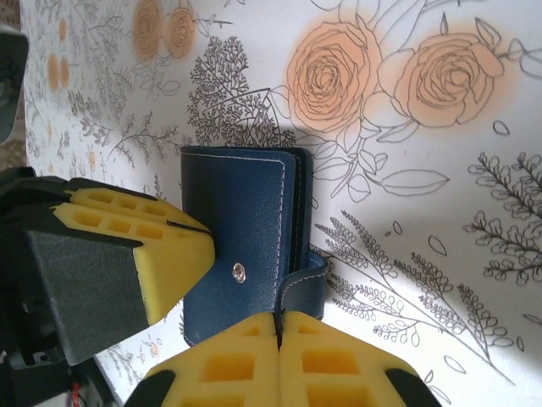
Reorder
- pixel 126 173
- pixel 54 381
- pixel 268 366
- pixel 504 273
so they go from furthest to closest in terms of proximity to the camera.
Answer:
pixel 54 381 → pixel 126 173 → pixel 504 273 → pixel 268 366

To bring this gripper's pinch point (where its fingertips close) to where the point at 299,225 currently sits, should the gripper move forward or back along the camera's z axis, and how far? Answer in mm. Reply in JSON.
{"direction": "forward", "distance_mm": 32}

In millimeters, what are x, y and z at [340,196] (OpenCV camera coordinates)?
(25, -3, 122)

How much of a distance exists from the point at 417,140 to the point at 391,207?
0.075 feet

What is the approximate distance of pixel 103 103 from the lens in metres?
0.27

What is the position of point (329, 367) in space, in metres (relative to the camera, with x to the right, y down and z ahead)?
(0.012, 0.036, 0.072)

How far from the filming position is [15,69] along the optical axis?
12.3 cm

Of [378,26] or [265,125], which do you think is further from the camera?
[265,125]

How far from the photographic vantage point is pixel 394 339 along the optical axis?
0.11m

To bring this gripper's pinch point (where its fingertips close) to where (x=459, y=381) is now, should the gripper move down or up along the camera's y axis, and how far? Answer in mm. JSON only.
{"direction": "down", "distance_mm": 19}

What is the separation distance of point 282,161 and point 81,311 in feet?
0.30

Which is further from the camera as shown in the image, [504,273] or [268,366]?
[504,273]

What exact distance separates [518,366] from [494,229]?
0.04 m

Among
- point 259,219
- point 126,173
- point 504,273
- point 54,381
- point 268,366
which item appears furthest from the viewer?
point 54,381

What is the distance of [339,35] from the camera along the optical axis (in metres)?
0.12

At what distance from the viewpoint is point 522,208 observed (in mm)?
85

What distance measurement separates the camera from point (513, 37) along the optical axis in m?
0.08

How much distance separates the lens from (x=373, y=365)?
0.06 m

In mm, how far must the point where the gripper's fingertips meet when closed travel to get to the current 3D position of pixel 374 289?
42

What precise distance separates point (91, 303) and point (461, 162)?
13.3 cm

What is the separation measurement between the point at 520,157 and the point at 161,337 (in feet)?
0.78

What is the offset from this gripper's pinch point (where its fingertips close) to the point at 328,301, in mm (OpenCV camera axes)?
(20, 3, 38)

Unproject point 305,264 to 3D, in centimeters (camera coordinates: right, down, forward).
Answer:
(1.3, 2.4, 13.1)

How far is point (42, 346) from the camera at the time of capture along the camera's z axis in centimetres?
13.4

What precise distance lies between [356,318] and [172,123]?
0.486 feet

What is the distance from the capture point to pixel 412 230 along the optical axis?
0.10m
